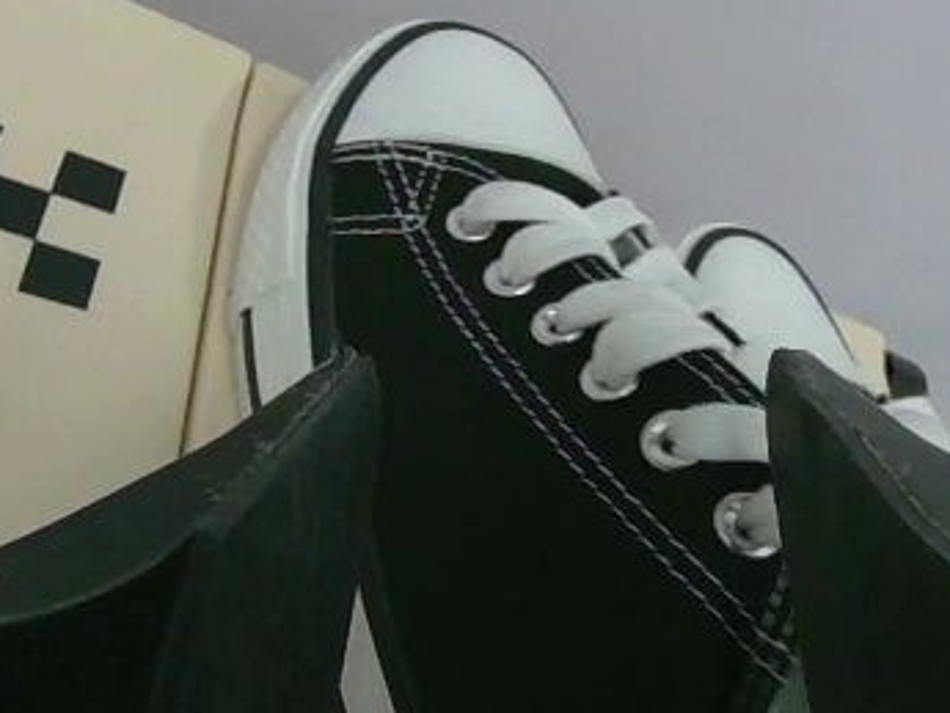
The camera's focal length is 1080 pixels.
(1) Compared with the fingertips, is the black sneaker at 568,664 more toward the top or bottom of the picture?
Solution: Bottom
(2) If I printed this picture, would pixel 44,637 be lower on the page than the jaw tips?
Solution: Yes
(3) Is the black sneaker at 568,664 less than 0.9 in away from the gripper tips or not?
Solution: No
